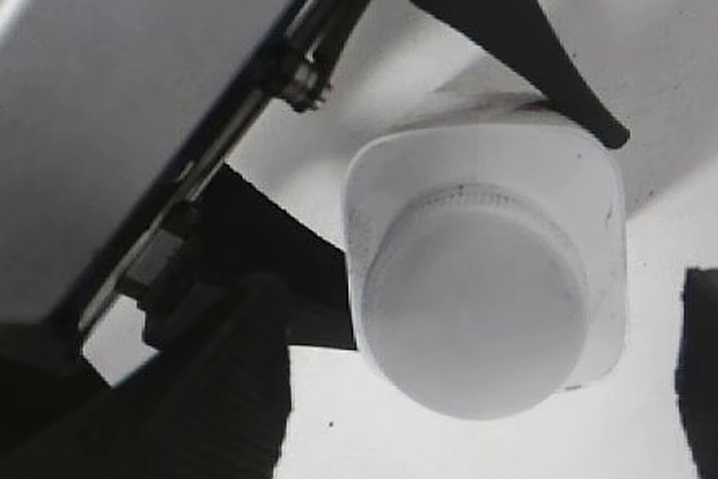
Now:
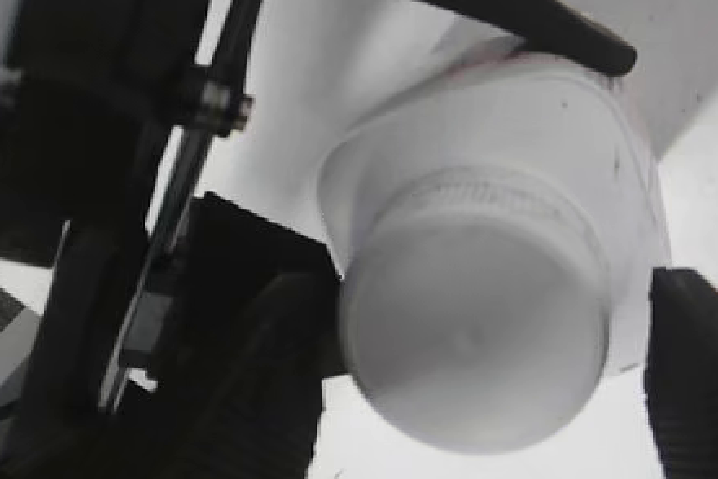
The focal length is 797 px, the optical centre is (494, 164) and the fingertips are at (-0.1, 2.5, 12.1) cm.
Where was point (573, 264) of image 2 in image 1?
[573, 279]
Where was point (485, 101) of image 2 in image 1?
[514, 138]
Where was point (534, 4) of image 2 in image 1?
[565, 72]
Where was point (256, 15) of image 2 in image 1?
[354, 22]
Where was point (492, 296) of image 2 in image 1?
[502, 288]
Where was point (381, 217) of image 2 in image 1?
[413, 207]
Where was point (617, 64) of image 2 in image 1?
[614, 139]
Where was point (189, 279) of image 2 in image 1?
[202, 228]
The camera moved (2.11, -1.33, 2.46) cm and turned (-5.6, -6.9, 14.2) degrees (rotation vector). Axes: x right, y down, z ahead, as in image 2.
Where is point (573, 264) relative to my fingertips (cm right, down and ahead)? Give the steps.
Same point in image 1: (573, 279)
Lens distortion: small
With the camera's turn undone = (573, 279) rotated by (5.6, 6.9, -14.2) degrees = (686, 168)
Shift in x = 686 − 573 = 113 px
Pixels from centre = 686 − 494 = 192 px
Depth = (focal length × move right − pixels from centre × move ahead) ÷ shift = (797 × 2.11 − 192 × 2.46) ÷ 113 = (1681.67 − 472.32) ÷ 113 = 1209.35 ÷ 113 = 10.7 cm
Right of the camera = (x − centre x) × depth ÷ focal length = (573 − 494) × 10.7 ÷ 797 = 1.1 cm
Down from the camera = (y − centre y) × depth ÷ focal length = (264 − 164) × 10.7 ÷ 797 = 1.3 cm
Offset = (right, down, depth) − fingertips = (1.1, 1.3, 10.7) − (-0.1, 2.5, 12.1) = (1.2, -1.2, -1.4) cm
If I closed now, would that point be between the fingertips? maybe
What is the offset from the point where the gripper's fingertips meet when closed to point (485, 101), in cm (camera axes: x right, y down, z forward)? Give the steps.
Same point in image 1: (514, 138)
Lens distortion: small
With the camera's turn undone = (514, 138) rotated by (5.6, 6.9, -14.2) degrees = (594, 43)
Shift in x = 594 − 485 = 109 px
Pixels from centre = 594 − 494 = 100 px
Depth = (focal length × move right − pixels from centre × move ahead) ÷ shift = (797 × 2.11 − 100 × 2.46) ÷ 109 = (1681.67 − 246) ÷ 109 = 1435.67 ÷ 109 = 13.2 cm
Right of the camera = (x − centre x) × depth ÷ focal length = (485 − 494) × 13.2 ÷ 797 = -0.1 cm
Down from the camera = (y − centre y) × depth ÷ focal length = (101 − 164) × 13.2 ÷ 797 = -1.0 cm
Offset = (right, down, depth) − fingertips = (-0.1, -1.0, 13.2) − (-0.1, 2.5, 12.1) = (0.0, -3.5, 1.1) cm
If I closed now, would that point be between the fingertips? no
